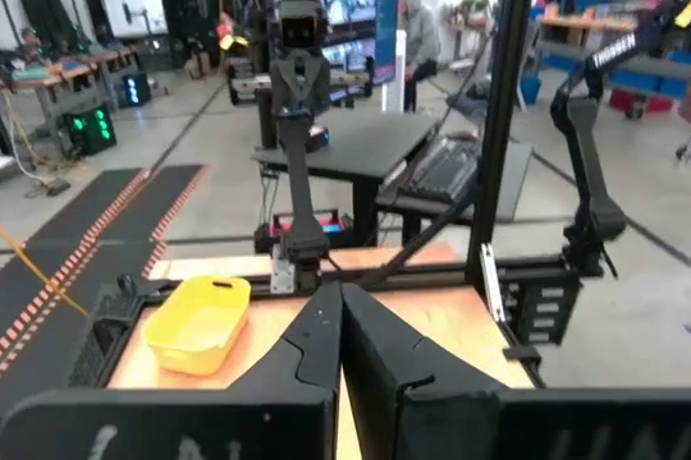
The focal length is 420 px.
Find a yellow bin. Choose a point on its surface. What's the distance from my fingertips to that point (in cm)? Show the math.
Where the fingertips would meet: pixel (343, 306), depth ≈ 11.0 cm
Yellow bin: pixel (192, 327), depth ≈ 82.8 cm
Forward = object depth - fingertip depth = 82.8 - 11.0 = 71.8 cm
Right of the fingertips ≈ -23.5 cm
Down from the fingertips ≈ 16.9 cm
Distance = sqrt(forward^2 + right^2 + down^2) = sqrt(71.8^2 + (-23.5)^2 + 16.9^2) = 77.4 cm
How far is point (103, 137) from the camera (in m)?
4.462
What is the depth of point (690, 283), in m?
2.083
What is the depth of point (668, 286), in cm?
206.6
